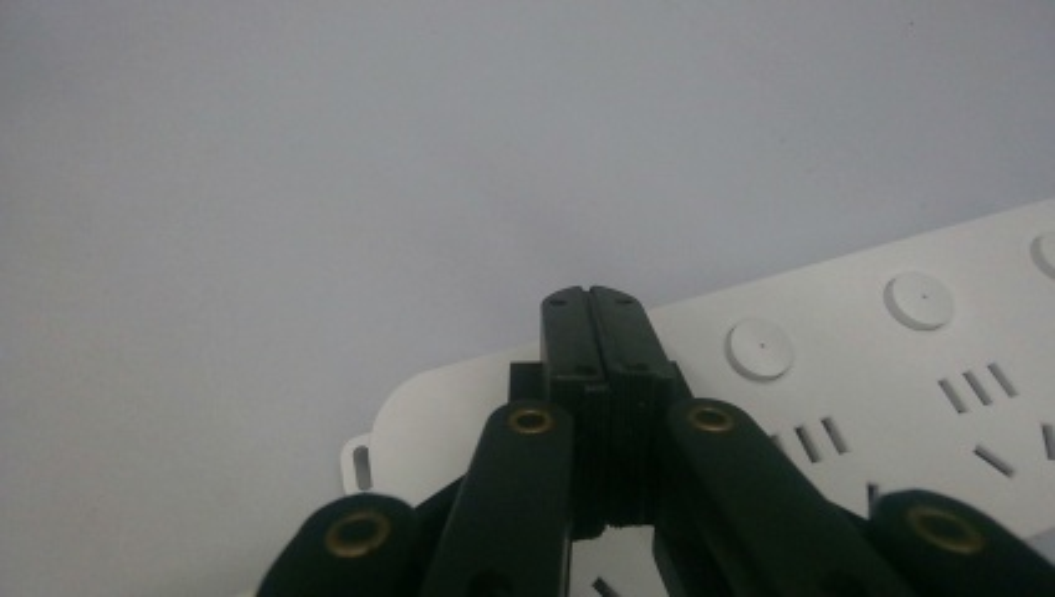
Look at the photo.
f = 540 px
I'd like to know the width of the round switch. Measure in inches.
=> Approx. 0.6 inches.
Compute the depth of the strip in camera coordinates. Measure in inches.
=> Approx. 4.6 inches.
